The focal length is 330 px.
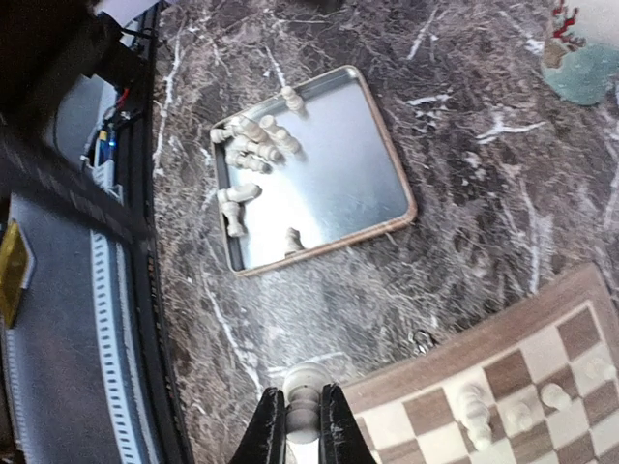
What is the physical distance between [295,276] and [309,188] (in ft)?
0.262

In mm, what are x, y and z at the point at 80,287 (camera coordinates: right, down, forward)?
(-305, 76, 387)

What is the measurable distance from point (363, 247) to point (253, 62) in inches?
10.23

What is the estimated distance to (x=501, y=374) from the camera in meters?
0.185

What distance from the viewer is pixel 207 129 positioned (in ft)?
1.187

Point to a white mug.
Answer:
(585, 53)

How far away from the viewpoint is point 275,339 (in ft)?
0.908

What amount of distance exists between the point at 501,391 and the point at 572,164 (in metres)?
0.194

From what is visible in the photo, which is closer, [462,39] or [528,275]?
[528,275]

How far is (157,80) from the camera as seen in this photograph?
0.428m

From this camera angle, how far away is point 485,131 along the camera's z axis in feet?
0.815

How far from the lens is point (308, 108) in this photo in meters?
0.316

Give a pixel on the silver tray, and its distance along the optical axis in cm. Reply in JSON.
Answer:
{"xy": [338, 185], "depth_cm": 28.6}

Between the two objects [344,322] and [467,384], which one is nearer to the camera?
[467,384]

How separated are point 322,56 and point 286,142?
0.117 metres

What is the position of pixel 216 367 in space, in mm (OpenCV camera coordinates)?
(-80, 128, 291)

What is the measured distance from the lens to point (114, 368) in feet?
1.099

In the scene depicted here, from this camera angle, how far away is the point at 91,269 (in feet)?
1.264

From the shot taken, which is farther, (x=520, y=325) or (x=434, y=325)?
(x=434, y=325)
